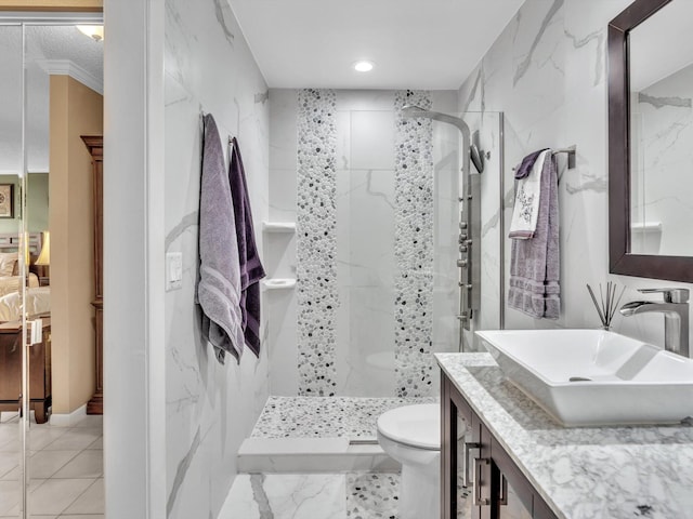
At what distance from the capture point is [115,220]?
1304 millimetres

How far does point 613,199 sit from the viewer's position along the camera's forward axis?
4.66ft

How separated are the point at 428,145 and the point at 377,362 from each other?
1351 mm

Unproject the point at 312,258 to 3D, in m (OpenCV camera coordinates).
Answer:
(-0.24, 0.00, 2.95)

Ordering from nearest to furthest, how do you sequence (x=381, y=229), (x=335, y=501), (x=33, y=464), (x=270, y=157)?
(x=33, y=464) < (x=335, y=501) < (x=381, y=229) < (x=270, y=157)

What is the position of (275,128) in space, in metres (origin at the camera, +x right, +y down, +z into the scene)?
(-0.54, -1.00, 3.20)

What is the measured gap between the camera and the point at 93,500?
167 centimetres

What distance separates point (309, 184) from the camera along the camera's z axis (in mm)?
2990

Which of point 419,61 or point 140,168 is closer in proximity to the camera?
point 140,168

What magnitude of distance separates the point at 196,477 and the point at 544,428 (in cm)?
139

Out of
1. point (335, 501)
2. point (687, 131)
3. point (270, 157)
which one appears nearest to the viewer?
point (687, 131)

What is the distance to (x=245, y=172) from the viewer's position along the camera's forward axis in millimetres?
2398

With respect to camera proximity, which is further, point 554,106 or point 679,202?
point 554,106

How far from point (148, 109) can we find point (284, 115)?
6.68ft

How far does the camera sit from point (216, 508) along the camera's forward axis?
1.94m

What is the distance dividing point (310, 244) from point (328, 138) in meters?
0.74

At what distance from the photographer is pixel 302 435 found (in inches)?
101

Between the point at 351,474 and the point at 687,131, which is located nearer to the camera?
the point at 687,131

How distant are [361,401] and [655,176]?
2001 mm

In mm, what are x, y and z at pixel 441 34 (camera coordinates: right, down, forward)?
(547, -1303, 2436)

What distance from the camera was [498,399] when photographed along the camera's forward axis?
1.06 meters

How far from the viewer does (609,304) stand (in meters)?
1.45

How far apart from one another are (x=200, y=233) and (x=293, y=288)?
4.88 ft
